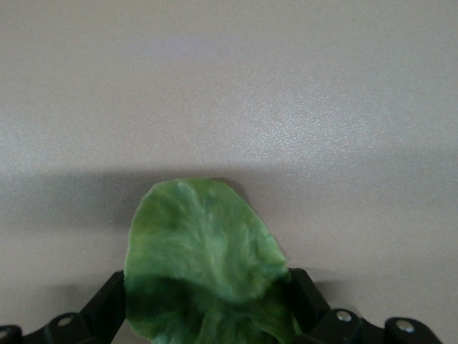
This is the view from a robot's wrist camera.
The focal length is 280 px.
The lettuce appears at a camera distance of 5 inches.
